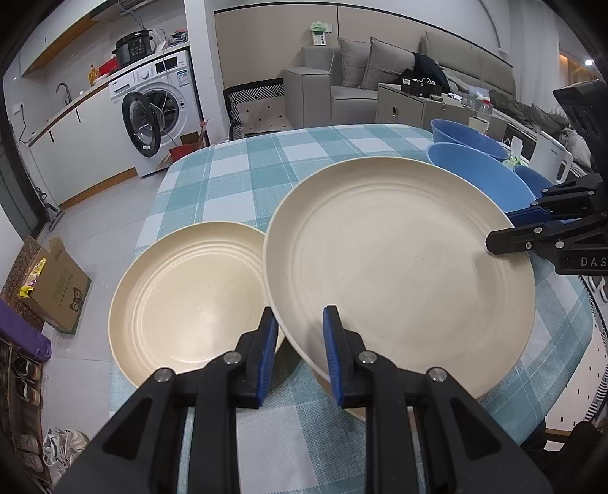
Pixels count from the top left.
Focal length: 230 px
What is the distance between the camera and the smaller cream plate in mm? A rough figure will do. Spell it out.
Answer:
Two hundred eleven millimetres
